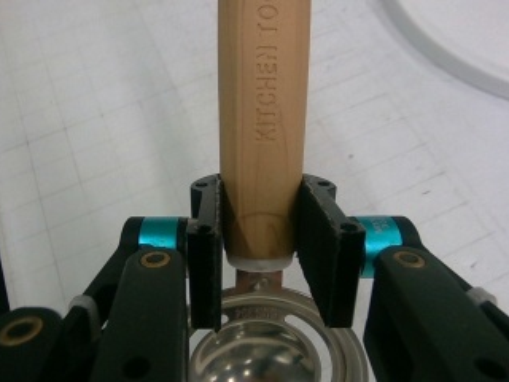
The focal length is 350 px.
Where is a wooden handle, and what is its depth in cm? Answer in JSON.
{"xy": [264, 26], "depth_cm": 8.7}
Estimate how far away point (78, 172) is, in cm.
20.0
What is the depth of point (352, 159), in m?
0.196
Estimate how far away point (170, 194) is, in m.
0.193
